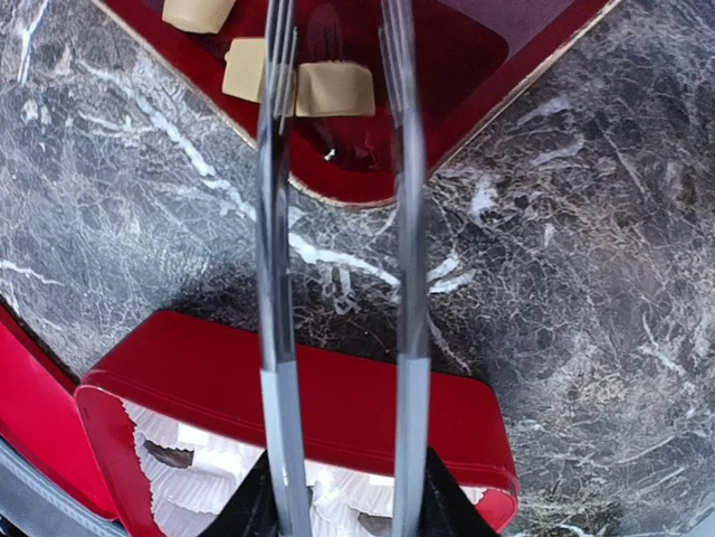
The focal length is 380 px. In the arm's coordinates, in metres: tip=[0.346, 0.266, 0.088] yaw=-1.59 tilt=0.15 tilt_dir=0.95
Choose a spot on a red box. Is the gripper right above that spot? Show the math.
Red box: at (336, 404)
Going straight down, the gripper lands at: (369, 331)
Gap right in the picture ≈ -0.009 m
Gap up in the picture ≈ -0.014 m
Picture right, in the arm's axes = (cos(yaw), sin(yaw)) = (cos(-1.59), sin(-1.59)) = (-0.019, -1.000)
Picture up, in the arm's axes = (-sin(yaw), cos(yaw)) = (1.000, -0.019)
Move = gap right × picture right + gap up × picture up = -0.009 × (-0.019, -1.000) + (-0.014) × (1.000, -0.019) = (-0.014, 0.009) m
New position = tip + move = (0.346, 0.266) + (-0.014, 0.009) = (0.332, 0.275) m
Distance to move = √((-0.014)² + 0.009²) = 0.017 m
Lined up (within 0.02 m)? 0.017 < 0.02, so yes
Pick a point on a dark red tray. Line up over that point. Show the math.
Dark red tray: at (469, 67)
Going straight down, the gripper lands at: (369, 331)
Gap right in the picture ≈ 0.035 m
Gap up in the picture ≈ 0.106 m
Picture right, in the arm's axes = (cos(yaw), sin(yaw)) = (cos(-1.59), sin(-1.59)) = (-0.019, -1.000)
Picture up, in the arm's axes = (-sin(yaw), cos(yaw)) = (1.000, -0.019)
Move = gap right × picture right + gap up × picture up = 0.035 × (-0.019, -1.000) + 0.106 × (1.000, -0.019) = (0.105, -0.037) m
New position = tip + move = (0.346, 0.266) + (0.105, -0.037) = (0.451, 0.229) m
Distance to move = √(0.105² + (-0.037)²) = 0.111 m
Lined up before moving (within 0.02 m)? 0.111 ≥ 0.02, so no
